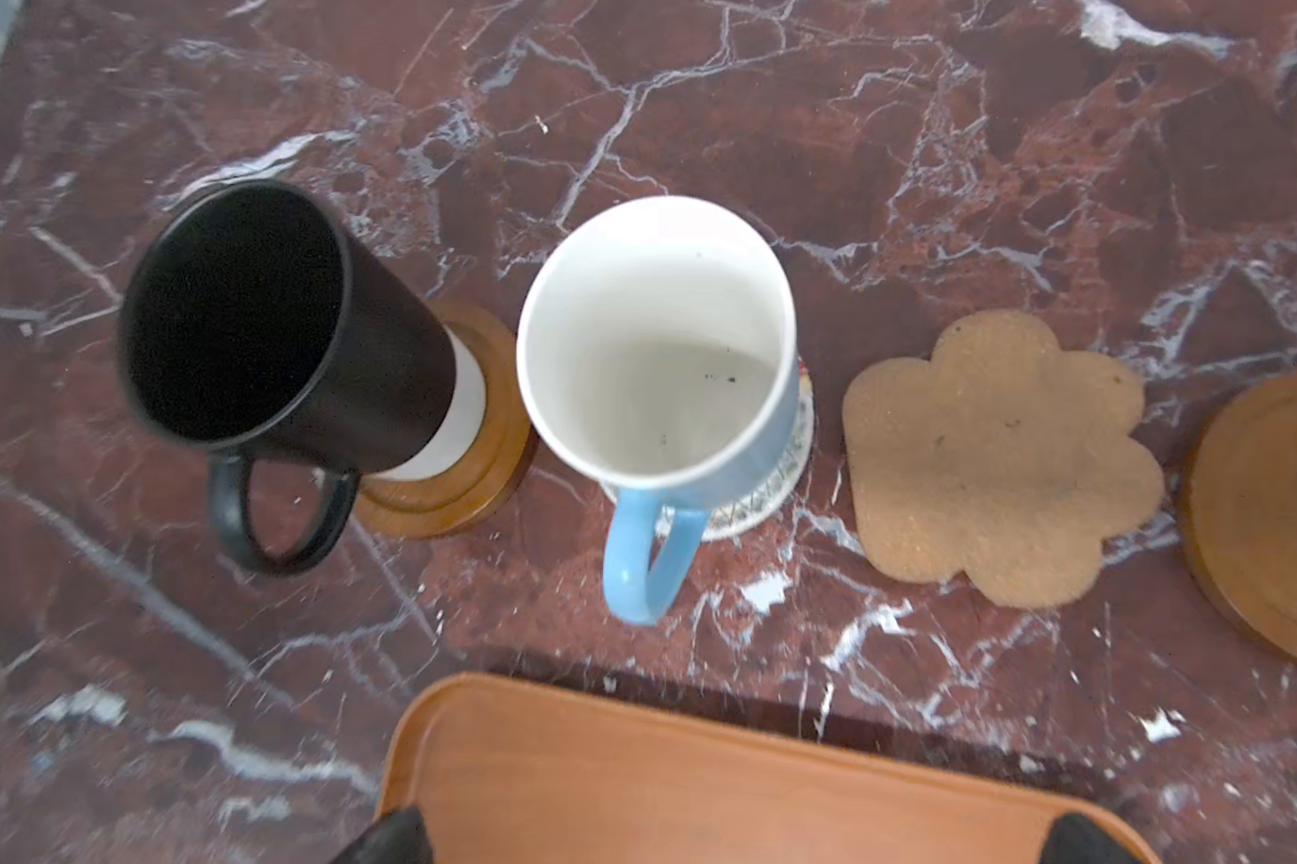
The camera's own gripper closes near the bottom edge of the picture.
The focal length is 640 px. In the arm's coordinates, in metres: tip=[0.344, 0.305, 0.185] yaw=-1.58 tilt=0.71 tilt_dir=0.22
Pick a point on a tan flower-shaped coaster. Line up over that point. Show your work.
Tan flower-shaped coaster: pixel (997, 462)
Going straight down, the gripper lands at: (800, 706)
Error right in the image ≈ 0.084 m
Error up in the image ≈ 0.092 m
Image right, in the arm's axes = (cos(yaw), sin(yaw)) = (cos(-1.58), sin(-1.58)) = (-0.009, -1.000)
Image up, in the arm's axes = (-sin(yaw), cos(yaw)) = (1.000, -0.009)
Move = error right × image right + error up × image up = 0.084 × (-0.009, -1.000) + 0.092 × (1.000, -0.009) = (0.091, -0.085) m
Target = tip + move = (0.344, 0.305) + (0.091, -0.085) = (0.435, 0.220) m
Length of the move = √(0.091² + (-0.085)²) = 0.125 m
Already lined up (within 0.02 m)? 0.125 ≥ 0.02, so no
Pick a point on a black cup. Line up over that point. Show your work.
Black cup: pixel (287, 357)
Going straight down, the gripper lands at: (800, 706)
Error right in the image ≈ -0.208 m
Error up in the image ≈ 0.137 m
Image right, in the arm's axes = (cos(yaw), sin(yaw)) = (cos(-1.58), sin(-1.58)) = (-0.009, -1.000)
Image up, in the arm's axes = (-sin(yaw), cos(yaw)) = (1.000, -0.009)
Move = error right × image right + error up × image up = -0.208 × (-0.009, -1.000) + 0.137 × (1.000, -0.009) = (0.139, 0.207) m
Target = tip + move = (0.344, 0.305) + (0.139, 0.207) = (0.483, 0.512) m
Length of the move = √(0.139² + 0.207²) = 0.249 m
Already lined up (within 0.02 m)? 0.249 ≥ 0.02, so no
